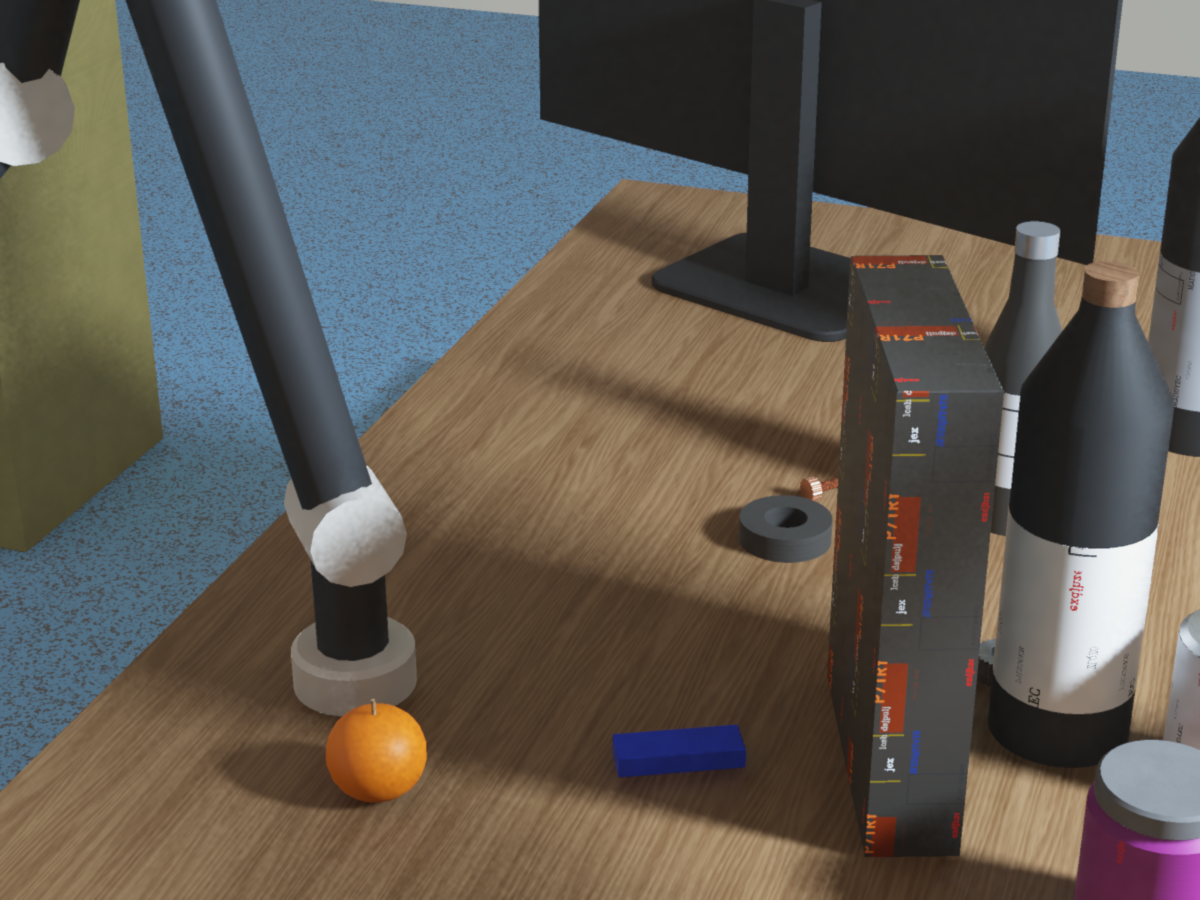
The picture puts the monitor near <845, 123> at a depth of 1.8 m.
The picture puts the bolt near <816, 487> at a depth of 1.6 m.
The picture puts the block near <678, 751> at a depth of 1.3 m.
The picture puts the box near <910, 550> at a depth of 1.1 m.
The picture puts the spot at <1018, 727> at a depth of 1.3 m.
